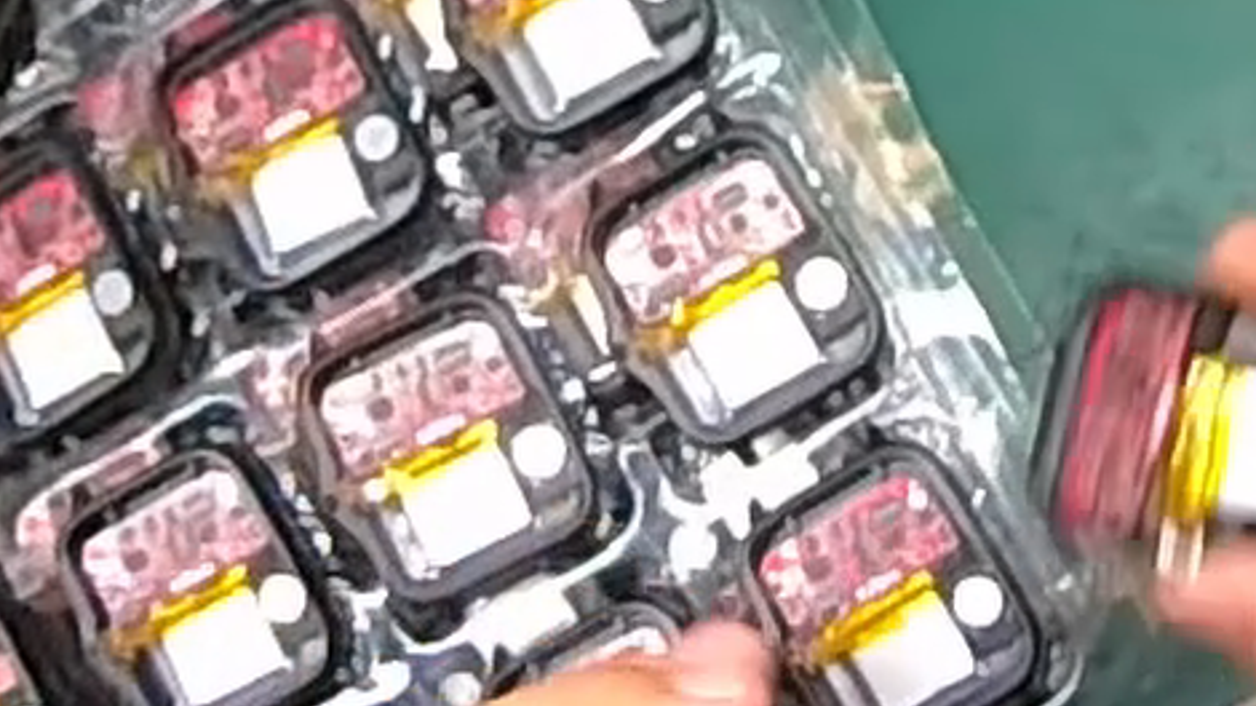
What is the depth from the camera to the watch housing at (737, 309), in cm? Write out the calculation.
Edges: (652, 186), (793, 416)
Physical span parallel to the image plane ≈ 4.2 cm
Span in pixels = √((793 - 652)² + (416 - 186)²) = 270 px
Focal length ≈ 2010 px
Distance from the camera = focal length × physical span / span in pixels = 2010 × 4.2 / 270 = 31.3 cm
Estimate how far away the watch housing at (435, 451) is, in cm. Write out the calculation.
Edges: (395, 330), (517, 574)
Physical span parallel to the image plane ≈ 4.3 cm
Span in pixels = √((517 - 395)² + (574 - 330)²) = 273 px
Distance from the camera = focal length × physical span / span in pixels = 2010 × 4.3 / 273 = 31.7 cm
